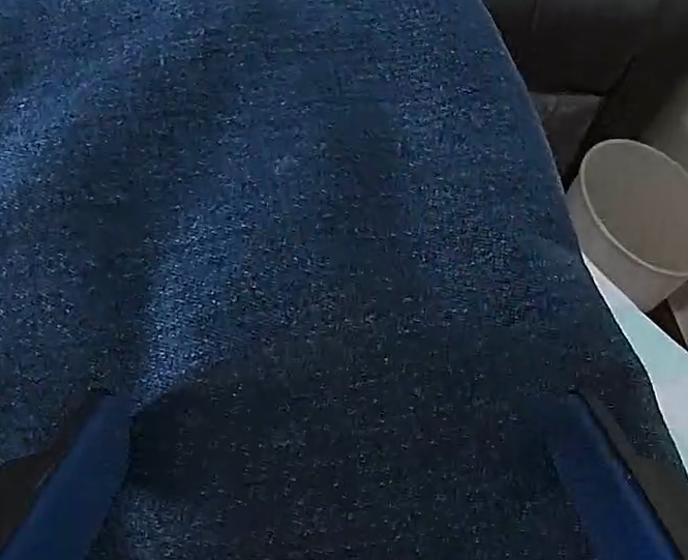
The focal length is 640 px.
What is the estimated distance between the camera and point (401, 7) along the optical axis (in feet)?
0.502

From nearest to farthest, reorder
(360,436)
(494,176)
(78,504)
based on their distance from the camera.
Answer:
(78,504), (360,436), (494,176)

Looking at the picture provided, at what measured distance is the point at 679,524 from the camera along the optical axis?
2.94 inches

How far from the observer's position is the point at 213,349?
0.115m

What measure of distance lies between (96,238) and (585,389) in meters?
0.102

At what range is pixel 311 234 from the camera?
128mm

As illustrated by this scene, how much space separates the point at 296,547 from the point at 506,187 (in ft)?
0.282

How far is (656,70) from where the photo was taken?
2.484 ft

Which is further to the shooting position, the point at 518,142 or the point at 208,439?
the point at 518,142

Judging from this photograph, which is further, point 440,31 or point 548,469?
point 440,31

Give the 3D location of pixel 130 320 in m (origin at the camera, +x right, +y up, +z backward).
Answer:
(-0.041, -0.008, -0.117)

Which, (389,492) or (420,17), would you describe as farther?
(420,17)

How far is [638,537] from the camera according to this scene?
0.255ft

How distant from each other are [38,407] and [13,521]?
36mm

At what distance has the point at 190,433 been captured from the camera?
0.109 meters

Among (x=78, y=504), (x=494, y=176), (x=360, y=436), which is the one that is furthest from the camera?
(x=494, y=176)

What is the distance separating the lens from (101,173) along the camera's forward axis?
13.0cm

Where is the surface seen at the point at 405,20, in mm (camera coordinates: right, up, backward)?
(16, 66, -152)

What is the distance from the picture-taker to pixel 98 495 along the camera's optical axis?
96 millimetres

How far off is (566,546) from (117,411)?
8.5cm

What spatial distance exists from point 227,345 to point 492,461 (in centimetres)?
5.3

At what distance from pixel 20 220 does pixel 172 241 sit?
0.115ft

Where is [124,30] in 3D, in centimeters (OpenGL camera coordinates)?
(-5.6, 6.2, -14.6)
